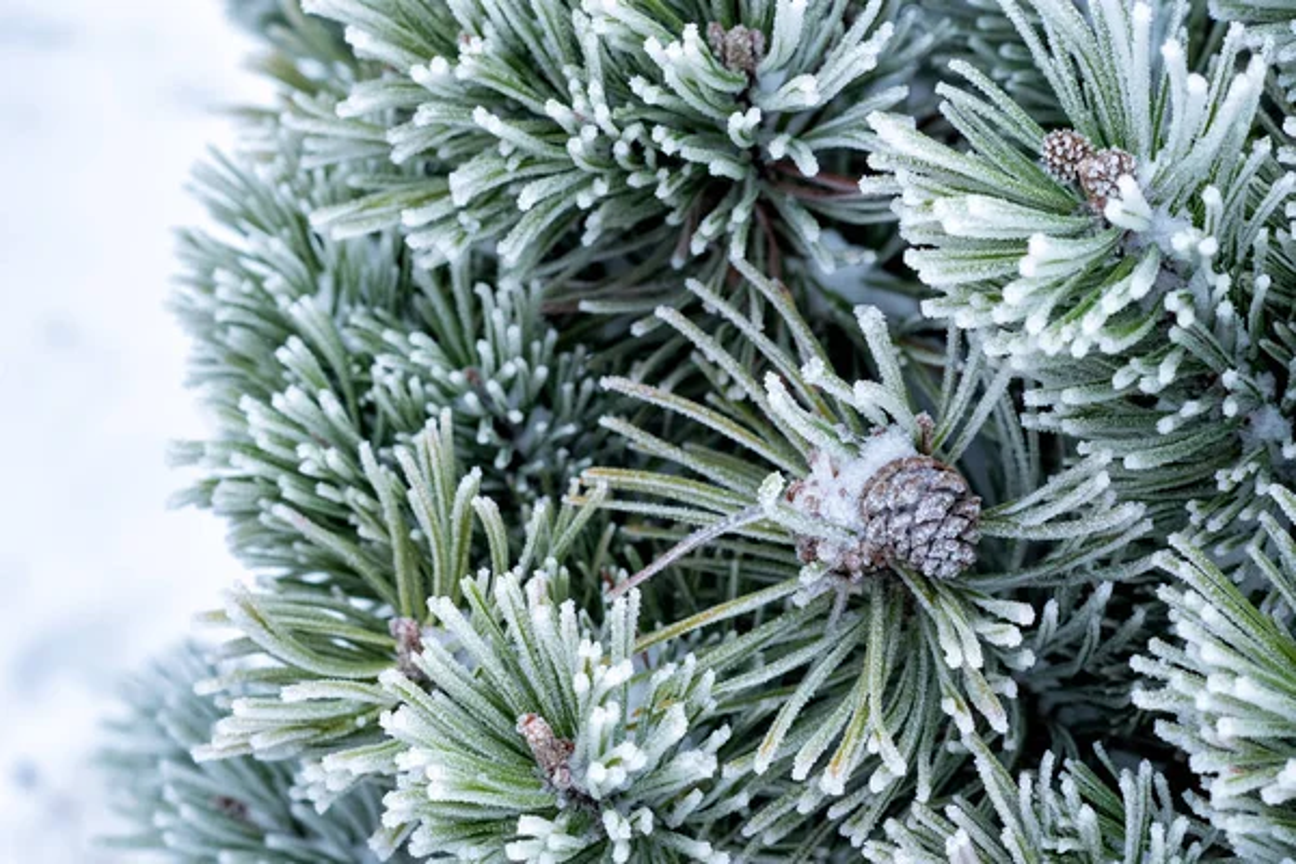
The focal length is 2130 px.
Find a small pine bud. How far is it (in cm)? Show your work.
Pixel: (547, 750)
Opposite edges: (528, 716), (571, 787)
Size in pixels = sqrt((571 - 528)**2 + (787 - 716)**2) = 83 px
Real size ~ 1.8 cm
Depth = focal length * real size / size in pixels = 2130 * 1.8 / 83 = 46.2 cm
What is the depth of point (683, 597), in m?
0.540
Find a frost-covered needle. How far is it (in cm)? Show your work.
Pixel: (690, 547)
Opposite edges: (608, 595), (761, 508)
Size in pixels = sqrt((761 - 608)**2 + (595 - 508)**2) = 176 px
Real size ~ 3.9 cm
Depth = focal length * real size / size in pixels = 2130 * 3.9 / 176 = 47.2 cm
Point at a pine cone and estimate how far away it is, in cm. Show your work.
Pixel: (921, 517)
Opposite edges: (873, 476), (973, 562)
Size in pixels = sqrt((973 - 873)**2 + (562 - 476)**2) = 132 px
Real size ~ 2.9 cm
Depth = focal length * real size / size in pixels = 2130 * 2.9 / 132 = 46.8 cm
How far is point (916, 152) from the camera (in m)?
0.447
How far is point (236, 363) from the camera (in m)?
0.580
